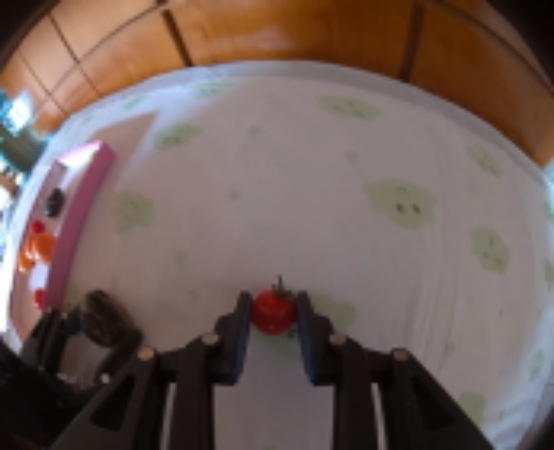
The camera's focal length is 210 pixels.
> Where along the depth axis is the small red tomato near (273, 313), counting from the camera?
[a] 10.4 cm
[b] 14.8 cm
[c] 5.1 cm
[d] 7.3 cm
a
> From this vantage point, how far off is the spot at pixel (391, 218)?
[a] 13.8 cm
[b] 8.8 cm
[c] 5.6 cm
a
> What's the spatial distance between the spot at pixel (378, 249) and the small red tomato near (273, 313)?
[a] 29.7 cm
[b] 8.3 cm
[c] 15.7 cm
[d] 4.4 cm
b
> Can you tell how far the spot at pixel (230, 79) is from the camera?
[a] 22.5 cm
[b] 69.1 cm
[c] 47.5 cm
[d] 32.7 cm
a
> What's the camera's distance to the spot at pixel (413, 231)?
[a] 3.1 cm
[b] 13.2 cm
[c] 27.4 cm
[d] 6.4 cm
b
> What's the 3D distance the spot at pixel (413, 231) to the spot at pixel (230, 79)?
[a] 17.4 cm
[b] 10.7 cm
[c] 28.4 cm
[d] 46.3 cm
c
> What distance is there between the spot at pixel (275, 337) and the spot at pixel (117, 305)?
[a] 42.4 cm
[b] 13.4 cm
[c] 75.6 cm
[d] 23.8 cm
b
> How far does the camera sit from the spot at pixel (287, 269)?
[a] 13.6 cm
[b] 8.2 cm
a
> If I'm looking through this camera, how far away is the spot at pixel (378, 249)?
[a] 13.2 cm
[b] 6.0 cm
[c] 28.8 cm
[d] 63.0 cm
a
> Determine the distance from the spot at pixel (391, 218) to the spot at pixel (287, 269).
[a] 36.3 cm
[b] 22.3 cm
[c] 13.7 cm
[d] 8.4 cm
d
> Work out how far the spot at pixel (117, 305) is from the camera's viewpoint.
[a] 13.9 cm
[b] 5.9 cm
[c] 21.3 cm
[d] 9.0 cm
a
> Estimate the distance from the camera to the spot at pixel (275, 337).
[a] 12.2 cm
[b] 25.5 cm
a
